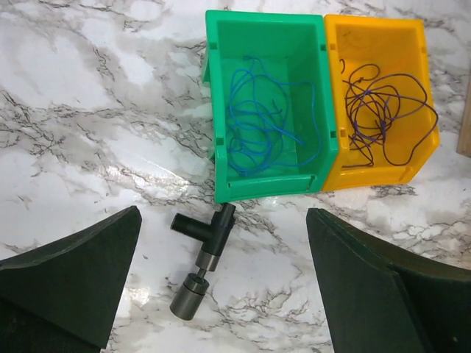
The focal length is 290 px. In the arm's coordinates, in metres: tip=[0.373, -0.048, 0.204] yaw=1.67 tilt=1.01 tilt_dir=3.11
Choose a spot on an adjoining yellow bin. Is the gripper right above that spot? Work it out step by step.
Adjoining yellow bin: at (393, 44)
Spot straight below the gripper: (197, 215)
Offset right in the image ≈ 0.221 m
Offset up in the image ≈ 0.199 m
Image right, in the arm's axes = (cos(yaw), sin(yaw)) = (cos(1.67), sin(1.67)) = (-0.099, 0.995)
Image up, in the arm's axes = (-sin(yaw), cos(yaw)) = (-0.995, -0.099)
Move = offset right × image right + offset up × image up = 0.221 × (-0.099, 0.995) + 0.199 × (-0.995, -0.099) = (-0.220, 0.200) m
New position = tip + move = (0.373, -0.048) + (-0.220, 0.200) = (0.153, 0.152) m
Distance to move = √((-0.220)² + 0.200²) = 0.297 m
Lined up (within 0.02 m)? 0.297 ≥ 0.02, so no
